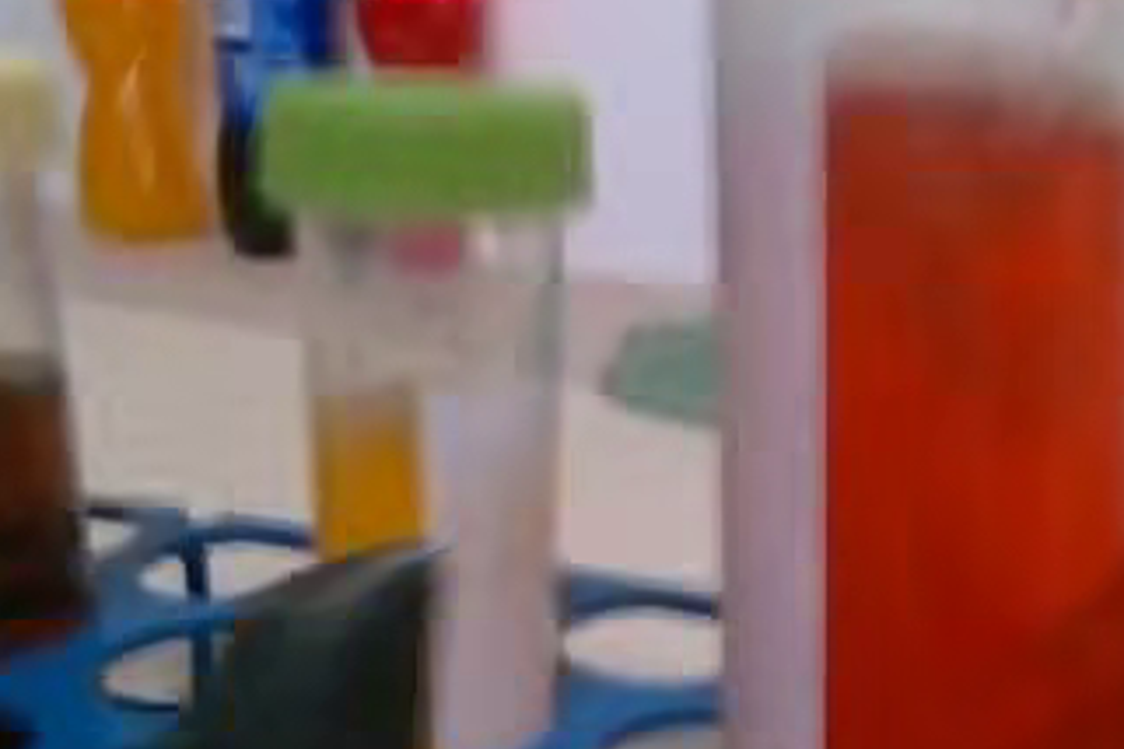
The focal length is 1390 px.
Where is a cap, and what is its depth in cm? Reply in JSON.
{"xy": [383, 152], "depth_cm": 13.0}
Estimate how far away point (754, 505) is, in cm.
8.5
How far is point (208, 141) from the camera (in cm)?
76.9
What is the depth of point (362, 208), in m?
0.133
